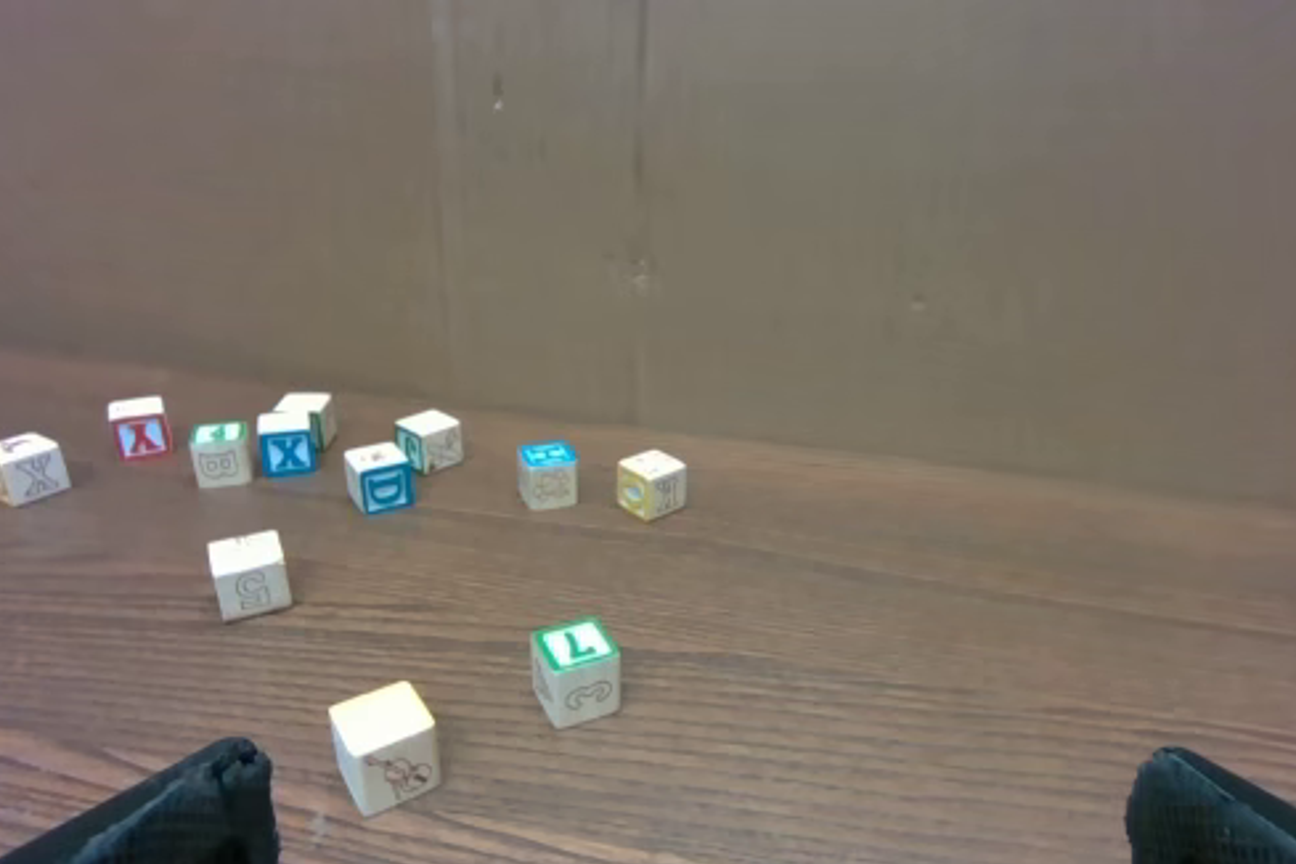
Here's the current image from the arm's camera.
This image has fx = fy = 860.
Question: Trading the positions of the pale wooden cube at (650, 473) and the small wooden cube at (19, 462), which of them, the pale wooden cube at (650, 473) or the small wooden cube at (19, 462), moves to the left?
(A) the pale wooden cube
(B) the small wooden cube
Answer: A

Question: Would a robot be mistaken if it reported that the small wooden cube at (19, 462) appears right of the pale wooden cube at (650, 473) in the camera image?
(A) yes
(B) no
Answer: A

